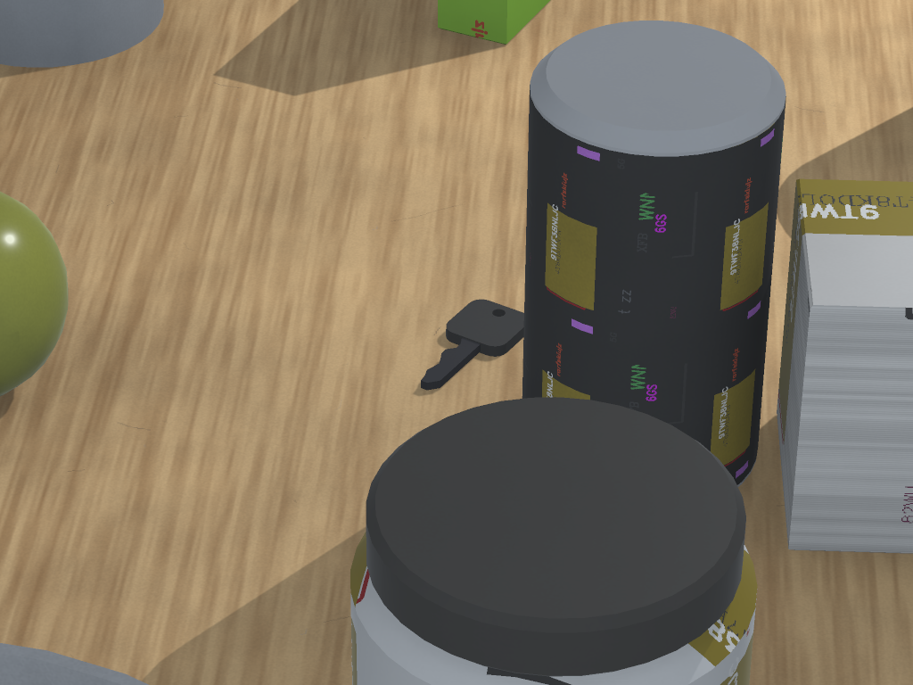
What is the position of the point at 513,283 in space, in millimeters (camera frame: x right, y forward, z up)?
(17, 898, 18)

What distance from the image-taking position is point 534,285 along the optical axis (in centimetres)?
78.1

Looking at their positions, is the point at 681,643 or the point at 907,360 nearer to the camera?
the point at 681,643

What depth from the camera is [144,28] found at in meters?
1.022

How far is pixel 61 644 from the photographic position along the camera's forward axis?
75.8 centimetres

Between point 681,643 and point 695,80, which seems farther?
point 695,80

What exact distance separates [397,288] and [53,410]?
117 mm

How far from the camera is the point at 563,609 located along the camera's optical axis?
0.581m

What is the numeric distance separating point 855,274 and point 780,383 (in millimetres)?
79

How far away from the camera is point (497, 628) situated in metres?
0.580

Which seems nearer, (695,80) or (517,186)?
(695,80)

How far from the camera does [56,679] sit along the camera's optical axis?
1.897ft

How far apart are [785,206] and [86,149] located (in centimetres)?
22.8

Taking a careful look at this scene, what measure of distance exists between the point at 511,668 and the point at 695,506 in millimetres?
55

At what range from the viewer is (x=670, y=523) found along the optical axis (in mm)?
604

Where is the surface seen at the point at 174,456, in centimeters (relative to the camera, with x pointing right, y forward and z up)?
(-7.9, 82.5, -3.2)

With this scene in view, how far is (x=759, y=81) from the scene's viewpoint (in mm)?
754
